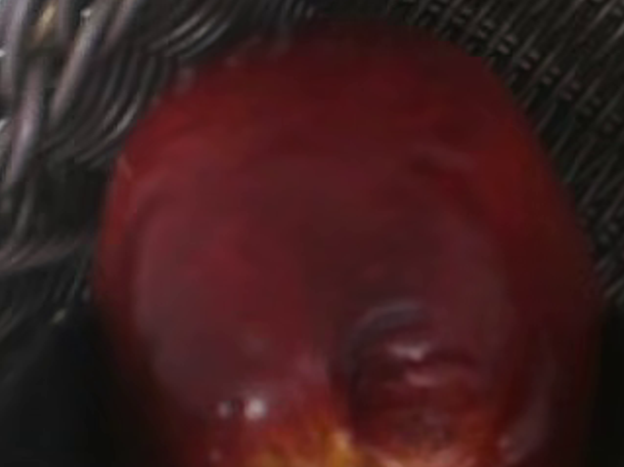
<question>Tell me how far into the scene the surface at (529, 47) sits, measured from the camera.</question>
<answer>206 mm</answer>
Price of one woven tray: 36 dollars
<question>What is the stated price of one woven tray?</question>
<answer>36 dollars</answer>
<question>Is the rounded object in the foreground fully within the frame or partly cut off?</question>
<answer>The object is partly cut off by the bottom edge of the picture.</answer>
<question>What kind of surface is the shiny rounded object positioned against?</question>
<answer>The object is positioned against a dark woven surface that resembles wicker.</answer>
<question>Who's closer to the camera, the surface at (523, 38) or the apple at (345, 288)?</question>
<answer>the apple at (345, 288)</answer>
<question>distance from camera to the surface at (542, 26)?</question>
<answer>205 mm</answer>
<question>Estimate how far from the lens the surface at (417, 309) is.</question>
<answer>96 mm</answer>
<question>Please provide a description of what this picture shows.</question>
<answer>The picture shows a blurry close-up of a shiny, dark red, rounded object resembling an apple, with a yellowish patch near the bottom edge, against a dark woven background.</answer>
